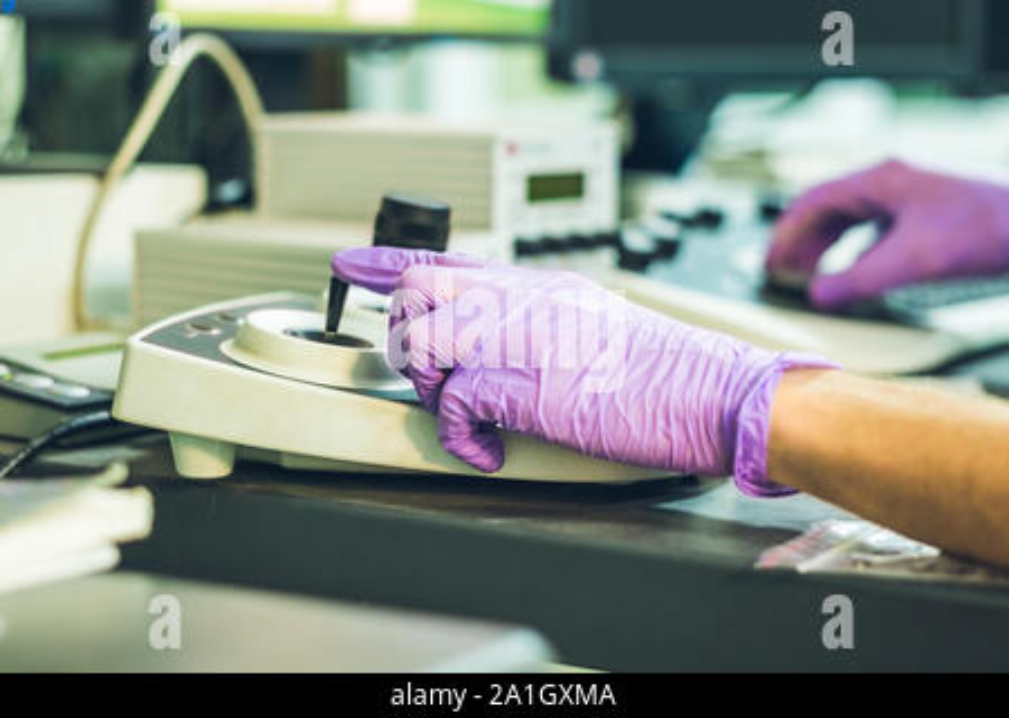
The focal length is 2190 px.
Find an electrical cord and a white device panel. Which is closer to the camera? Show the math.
Electrical cord: at (144, 135), depth ≈ 109.7 cm
White device panel: at (301, 398), depth ≈ 79.9 cm
Depths: 79.9 < 109.7
Closer to the camera: white device panel
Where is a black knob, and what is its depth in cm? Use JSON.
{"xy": [413, 223], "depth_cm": 84.1}
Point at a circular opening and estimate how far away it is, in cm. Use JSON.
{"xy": [330, 342], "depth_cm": 83.0}
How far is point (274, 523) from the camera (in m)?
0.804
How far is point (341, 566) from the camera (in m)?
0.795
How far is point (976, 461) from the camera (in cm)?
75.9
